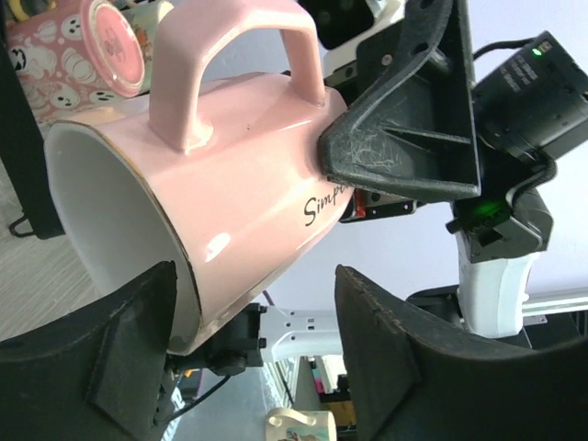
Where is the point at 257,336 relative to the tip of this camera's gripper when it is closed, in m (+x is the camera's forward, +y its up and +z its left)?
(0.359, -0.131, 0.032)

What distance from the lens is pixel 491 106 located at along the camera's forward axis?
0.253m

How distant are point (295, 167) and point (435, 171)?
86mm

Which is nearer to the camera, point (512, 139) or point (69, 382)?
point (69, 382)

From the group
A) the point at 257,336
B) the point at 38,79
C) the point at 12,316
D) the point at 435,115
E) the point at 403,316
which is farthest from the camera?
the point at 257,336

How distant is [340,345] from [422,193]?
38.6 cm

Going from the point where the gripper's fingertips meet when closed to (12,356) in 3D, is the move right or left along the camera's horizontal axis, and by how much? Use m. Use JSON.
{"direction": "left", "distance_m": 0.028}

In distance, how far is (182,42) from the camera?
0.324 ft

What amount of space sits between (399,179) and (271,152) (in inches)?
2.43

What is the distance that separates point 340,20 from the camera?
0.251m

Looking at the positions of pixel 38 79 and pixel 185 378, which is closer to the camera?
pixel 38 79

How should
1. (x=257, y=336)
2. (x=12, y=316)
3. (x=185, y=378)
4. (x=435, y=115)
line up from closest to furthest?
(x=435, y=115) < (x=12, y=316) < (x=257, y=336) < (x=185, y=378)

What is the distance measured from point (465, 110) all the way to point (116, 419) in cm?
17.4

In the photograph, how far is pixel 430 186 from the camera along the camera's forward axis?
0.532 feet

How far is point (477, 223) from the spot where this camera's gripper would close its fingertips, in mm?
216

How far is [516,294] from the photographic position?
40.9 centimetres

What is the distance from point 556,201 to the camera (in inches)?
29.62

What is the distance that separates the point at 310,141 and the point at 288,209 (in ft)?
0.088

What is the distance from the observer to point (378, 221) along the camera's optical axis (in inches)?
31.59

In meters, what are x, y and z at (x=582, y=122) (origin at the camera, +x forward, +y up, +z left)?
(0.250, 0.058, -0.171)

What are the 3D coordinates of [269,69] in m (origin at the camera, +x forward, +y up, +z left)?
(0.688, 0.262, 0.043)

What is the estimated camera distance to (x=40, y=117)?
339mm

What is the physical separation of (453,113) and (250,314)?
16.08 inches

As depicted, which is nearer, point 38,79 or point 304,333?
point 38,79

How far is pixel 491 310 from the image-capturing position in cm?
43.3

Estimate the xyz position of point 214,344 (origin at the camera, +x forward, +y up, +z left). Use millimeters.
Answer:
(513, -162, 105)

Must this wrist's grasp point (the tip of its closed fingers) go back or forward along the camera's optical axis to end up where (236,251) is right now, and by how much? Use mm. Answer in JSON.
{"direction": "back", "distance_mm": 43}
